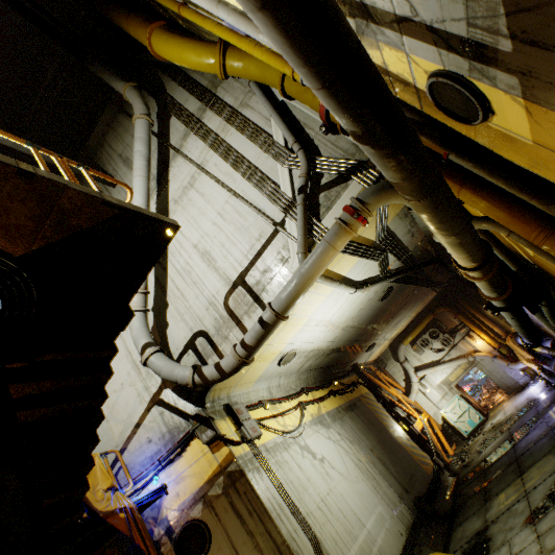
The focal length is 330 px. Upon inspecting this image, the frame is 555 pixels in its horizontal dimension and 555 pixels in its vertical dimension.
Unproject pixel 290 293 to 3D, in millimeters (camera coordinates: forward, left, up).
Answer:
(7629, -302, -366)

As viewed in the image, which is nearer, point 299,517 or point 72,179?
point 72,179

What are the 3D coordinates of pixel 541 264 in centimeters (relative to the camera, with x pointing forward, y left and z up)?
(702, -569, 28)

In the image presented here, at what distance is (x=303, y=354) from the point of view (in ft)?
41.3

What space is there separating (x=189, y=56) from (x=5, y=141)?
609 cm

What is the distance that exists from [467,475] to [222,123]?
56.1 ft

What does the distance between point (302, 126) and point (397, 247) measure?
5.13 m

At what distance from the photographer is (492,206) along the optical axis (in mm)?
5530

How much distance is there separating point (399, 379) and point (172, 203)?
1979cm

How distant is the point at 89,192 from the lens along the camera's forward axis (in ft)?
16.0

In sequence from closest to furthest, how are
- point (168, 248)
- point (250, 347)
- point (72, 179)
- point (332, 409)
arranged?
point (72, 179) → point (250, 347) → point (168, 248) → point (332, 409)

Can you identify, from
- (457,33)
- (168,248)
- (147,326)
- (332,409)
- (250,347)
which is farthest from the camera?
(332,409)

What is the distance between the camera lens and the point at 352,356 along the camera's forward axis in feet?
60.5

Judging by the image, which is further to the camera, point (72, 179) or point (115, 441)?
point (115, 441)

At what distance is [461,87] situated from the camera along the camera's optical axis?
343 cm

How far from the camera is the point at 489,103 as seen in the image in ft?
11.4

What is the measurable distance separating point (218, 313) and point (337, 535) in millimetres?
6544

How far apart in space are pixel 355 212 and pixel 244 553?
791cm

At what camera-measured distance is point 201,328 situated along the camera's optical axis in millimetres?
9665

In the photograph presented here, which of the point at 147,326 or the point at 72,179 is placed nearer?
the point at 72,179

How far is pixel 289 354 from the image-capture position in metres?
11.4

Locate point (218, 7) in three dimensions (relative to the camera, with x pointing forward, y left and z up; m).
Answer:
(5.44, 0.95, 4.39)

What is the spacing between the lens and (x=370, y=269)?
1119cm
